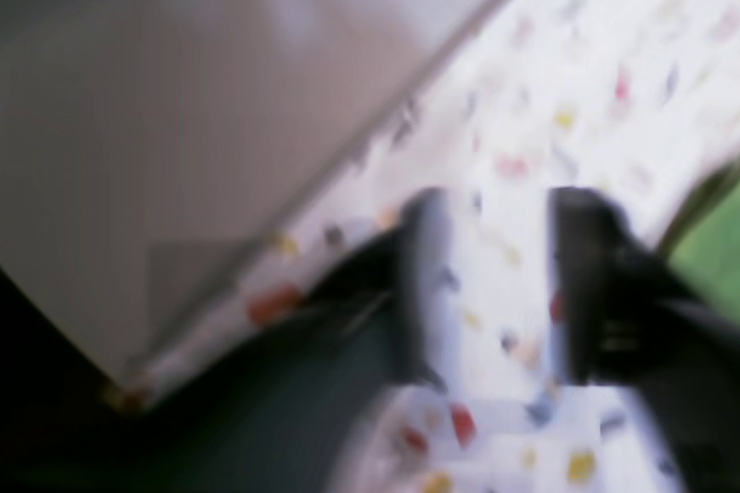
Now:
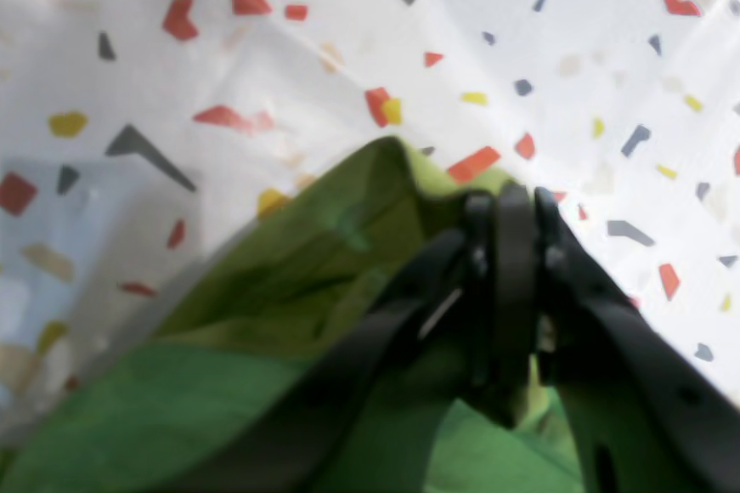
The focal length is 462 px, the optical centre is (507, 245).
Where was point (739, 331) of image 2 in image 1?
out of view
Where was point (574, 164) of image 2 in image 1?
out of view
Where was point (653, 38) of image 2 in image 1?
out of view
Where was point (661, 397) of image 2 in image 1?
on the gripper
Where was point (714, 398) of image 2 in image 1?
on the gripper
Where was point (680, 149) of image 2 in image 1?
out of view
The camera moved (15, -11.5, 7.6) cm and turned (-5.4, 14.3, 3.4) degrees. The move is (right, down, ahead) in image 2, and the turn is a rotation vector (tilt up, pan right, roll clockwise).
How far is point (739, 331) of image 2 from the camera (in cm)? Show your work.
In image 1: out of view, so can't triangulate
Depth by eye ≈ 18.3 cm
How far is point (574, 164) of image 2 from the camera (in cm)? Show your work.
In image 1: out of view, so can't triangulate
Depth by eye ≈ 16.6 cm
